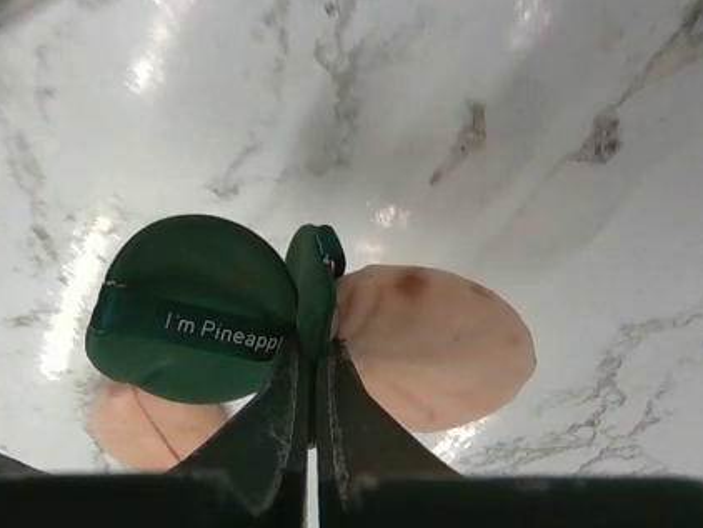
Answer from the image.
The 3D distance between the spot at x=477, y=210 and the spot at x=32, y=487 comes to 177 mm.
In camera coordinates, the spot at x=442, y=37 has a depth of 173 mm.
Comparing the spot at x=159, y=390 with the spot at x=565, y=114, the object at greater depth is the spot at x=565, y=114.
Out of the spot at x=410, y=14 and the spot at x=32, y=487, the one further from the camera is the spot at x=410, y=14.
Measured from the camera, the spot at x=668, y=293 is 209 mm away.
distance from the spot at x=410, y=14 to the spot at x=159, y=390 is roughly 113 mm
